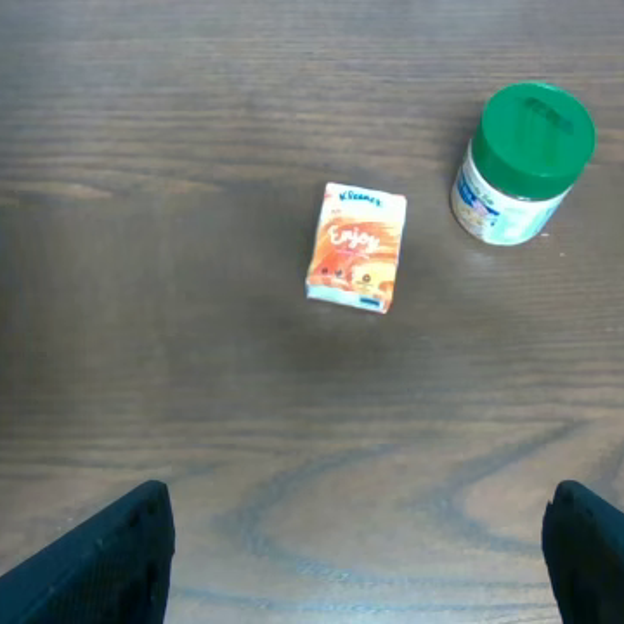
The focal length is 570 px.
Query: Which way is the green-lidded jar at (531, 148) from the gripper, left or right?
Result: Right
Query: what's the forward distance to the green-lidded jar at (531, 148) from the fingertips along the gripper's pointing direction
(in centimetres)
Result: 24.7 centimetres
